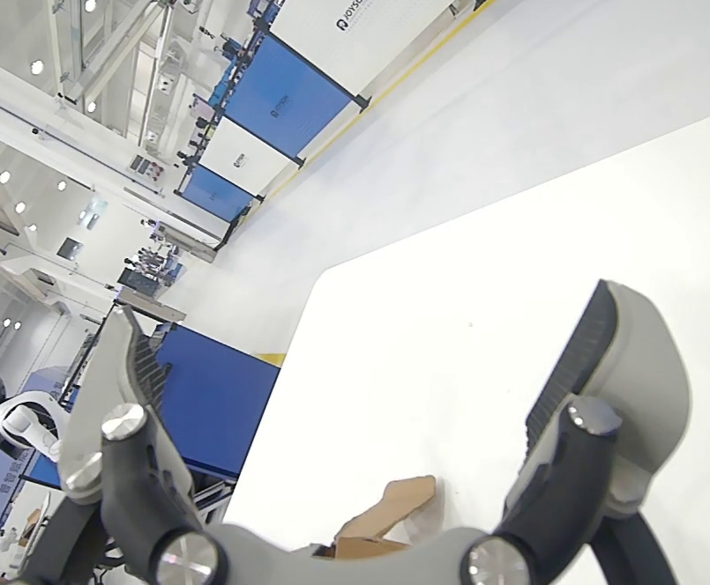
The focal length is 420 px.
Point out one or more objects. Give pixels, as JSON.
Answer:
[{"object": "carton", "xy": [402, 504]}]

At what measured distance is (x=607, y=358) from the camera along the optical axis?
0.082 m

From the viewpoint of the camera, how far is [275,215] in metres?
4.681

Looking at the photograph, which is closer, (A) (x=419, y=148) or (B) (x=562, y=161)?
(B) (x=562, y=161)

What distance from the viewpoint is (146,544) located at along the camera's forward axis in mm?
60

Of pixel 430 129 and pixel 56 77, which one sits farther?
pixel 56 77

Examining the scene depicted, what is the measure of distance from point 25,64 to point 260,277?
12.875 ft

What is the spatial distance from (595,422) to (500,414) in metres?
0.379

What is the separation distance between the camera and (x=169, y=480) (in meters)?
0.075

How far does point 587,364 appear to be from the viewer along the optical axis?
0.084 metres

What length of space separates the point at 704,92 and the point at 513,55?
4.016 ft

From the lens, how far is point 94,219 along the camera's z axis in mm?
5449

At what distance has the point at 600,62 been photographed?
1.659 metres

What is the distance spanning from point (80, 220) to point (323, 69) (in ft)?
13.460

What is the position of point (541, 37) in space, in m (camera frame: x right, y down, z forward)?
(0.944, -1.269, 2.118)

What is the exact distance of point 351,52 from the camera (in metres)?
3.563

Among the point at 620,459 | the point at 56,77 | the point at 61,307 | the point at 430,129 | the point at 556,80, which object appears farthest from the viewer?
the point at 61,307

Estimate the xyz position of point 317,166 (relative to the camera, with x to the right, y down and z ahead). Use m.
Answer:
(-0.346, -1.301, 4.404)
